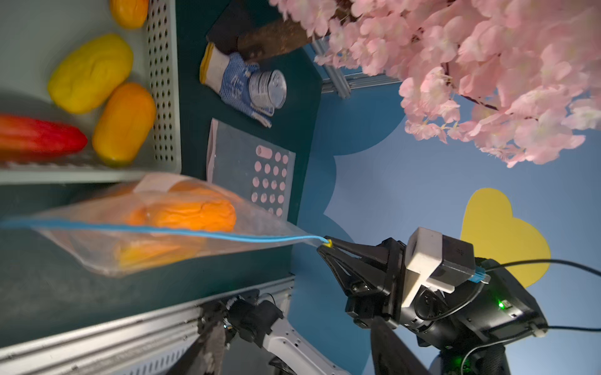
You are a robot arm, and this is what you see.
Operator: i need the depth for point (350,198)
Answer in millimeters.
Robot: ~730 millimeters
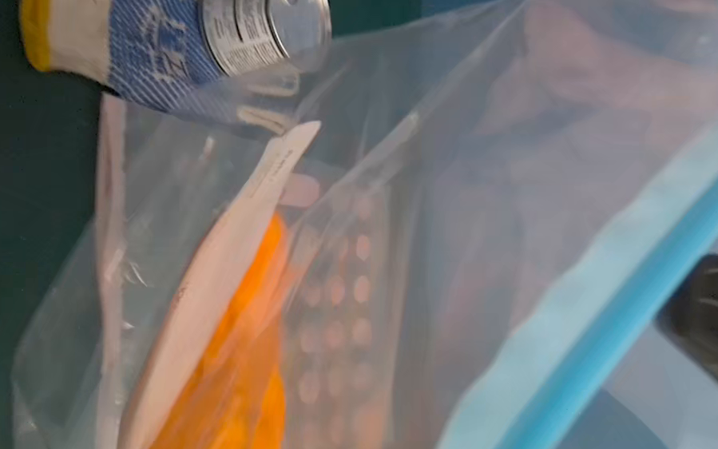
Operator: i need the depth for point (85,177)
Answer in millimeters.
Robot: ~301 millimeters
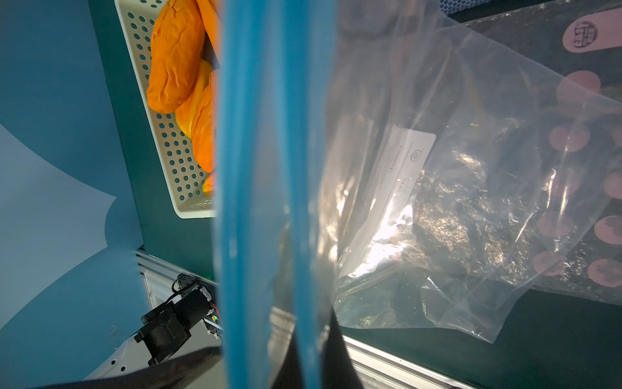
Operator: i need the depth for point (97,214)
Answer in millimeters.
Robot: ~571 millimeters
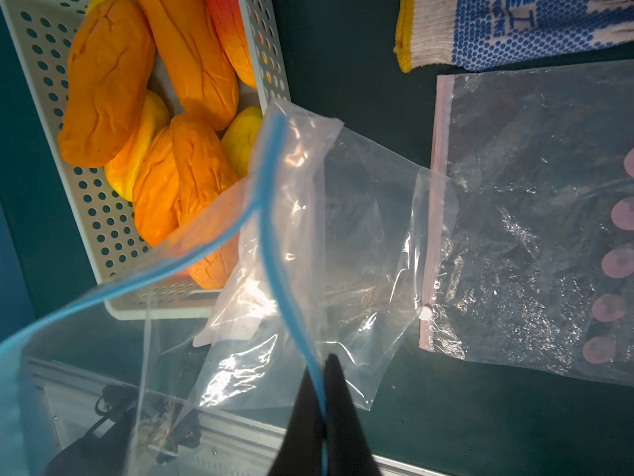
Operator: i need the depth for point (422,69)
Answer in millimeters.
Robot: ~228 millimeters
